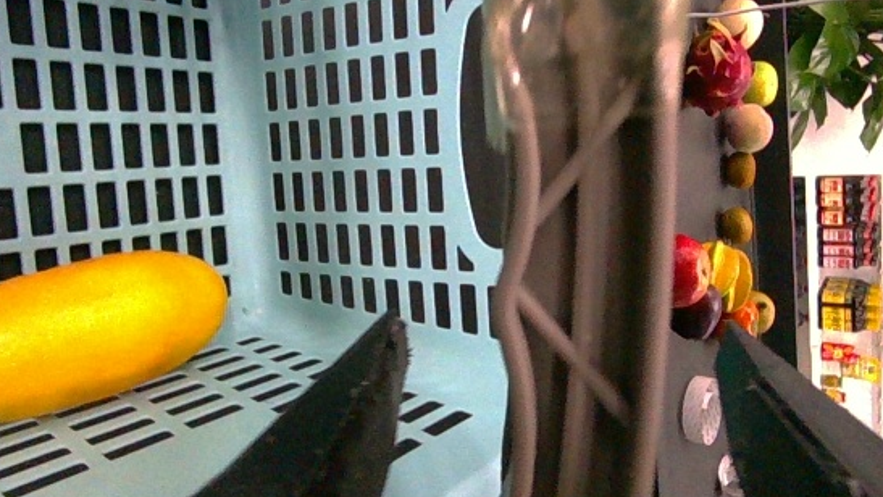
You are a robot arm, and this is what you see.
lateral delta fingertips to the yellow mango
(Unit: centimeters) Reply in plain English. The lateral move that lines the hand up with the yellow mango is 16.6 cm left.
how much further does the gripper need to advance to be level with the yellow mango
(Unit: centimeters) Reply in plain English. Along the tool axis, the yellow mango sits beyond the tool tip by 10.9 cm.
Going by the picture from the wrist, should the gripper shift up or shift down to point at the yellow mango? Reply in plain English. For pointing at the yellow mango, the required shift in the wrist image is down.
